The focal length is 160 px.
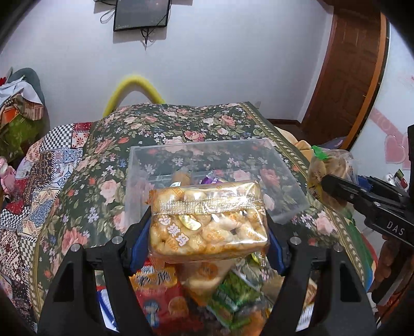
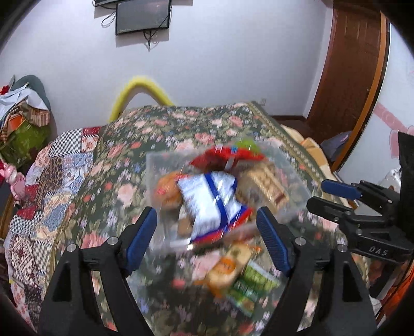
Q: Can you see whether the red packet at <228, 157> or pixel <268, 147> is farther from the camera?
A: Pixel <268, 147>
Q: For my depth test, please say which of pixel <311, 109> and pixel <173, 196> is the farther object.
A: Pixel <311, 109>
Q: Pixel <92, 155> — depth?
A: 0.599 metres
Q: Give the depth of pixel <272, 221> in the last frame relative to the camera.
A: 0.091 metres
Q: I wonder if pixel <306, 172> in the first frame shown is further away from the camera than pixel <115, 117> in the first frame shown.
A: No
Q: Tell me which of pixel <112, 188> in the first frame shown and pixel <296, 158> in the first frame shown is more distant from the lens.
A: Pixel <296, 158> in the first frame shown
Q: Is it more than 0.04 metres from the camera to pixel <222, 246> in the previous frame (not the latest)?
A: Yes
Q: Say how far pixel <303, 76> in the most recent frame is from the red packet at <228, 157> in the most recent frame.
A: 2.052 metres
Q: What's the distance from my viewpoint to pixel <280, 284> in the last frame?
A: 0.175 metres
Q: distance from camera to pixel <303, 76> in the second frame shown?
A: 1.473 metres
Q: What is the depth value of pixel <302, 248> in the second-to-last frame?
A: 0.062 metres
